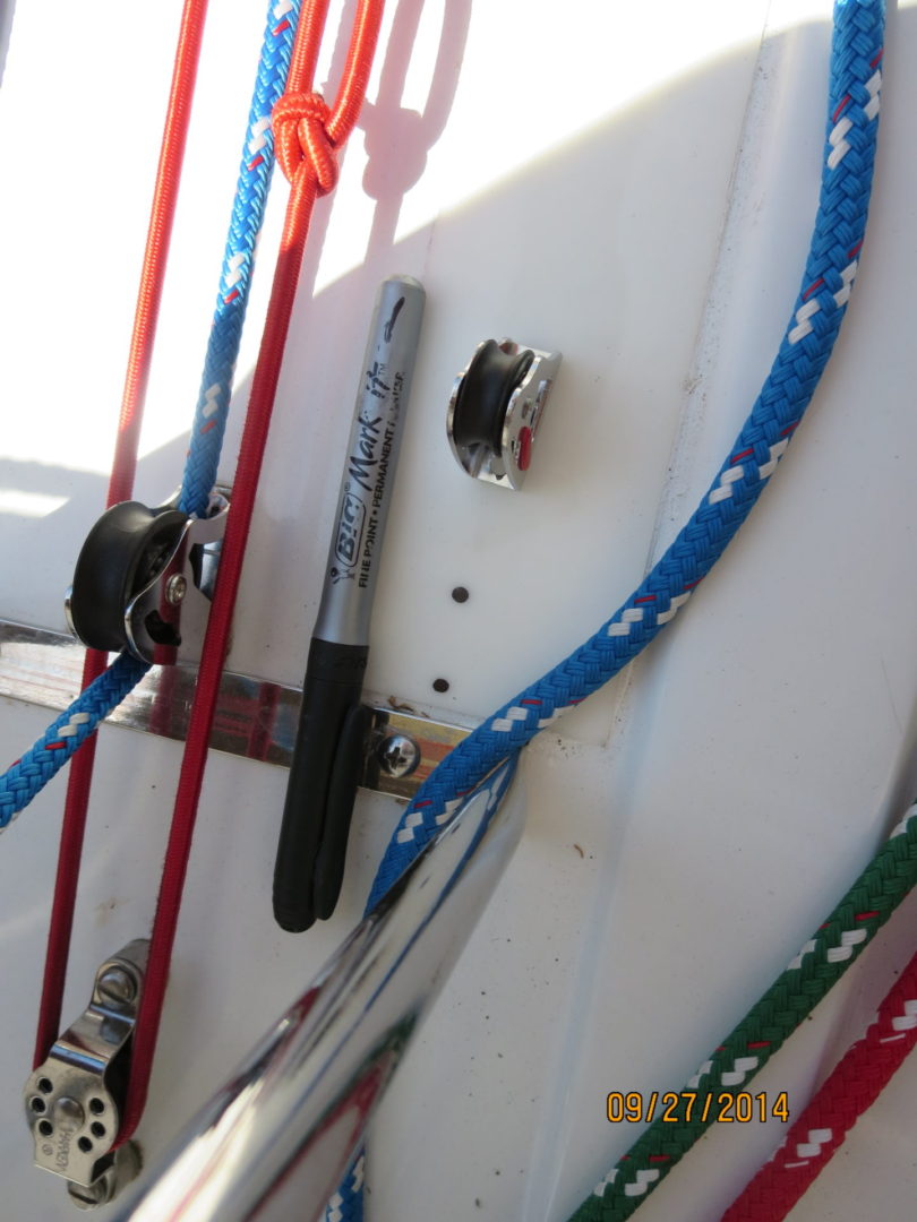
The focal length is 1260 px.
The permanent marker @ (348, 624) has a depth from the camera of 26.3 cm.
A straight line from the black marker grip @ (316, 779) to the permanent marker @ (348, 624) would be 3.3 cm long.
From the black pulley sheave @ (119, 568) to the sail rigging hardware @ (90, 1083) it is 11.3 cm.
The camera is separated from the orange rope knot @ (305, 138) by 25.0 cm.
